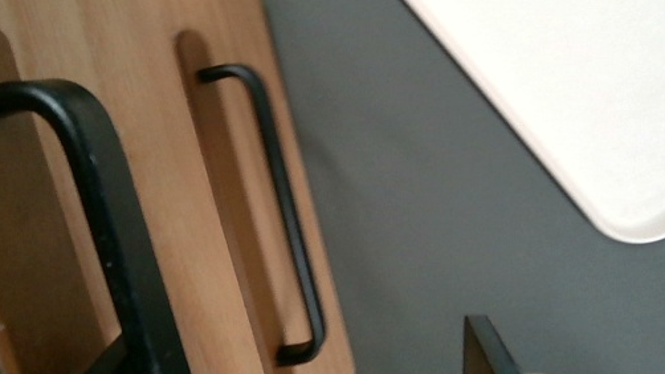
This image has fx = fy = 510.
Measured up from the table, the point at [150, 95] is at 187 mm.
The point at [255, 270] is 133 mm above the table.
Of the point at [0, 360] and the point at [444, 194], the point at [444, 194] is lower.
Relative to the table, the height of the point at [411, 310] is 0 mm.
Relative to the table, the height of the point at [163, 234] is 208 mm.
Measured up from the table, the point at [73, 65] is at 227 mm.
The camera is 379 mm above the table.
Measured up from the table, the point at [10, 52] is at 251 mm.
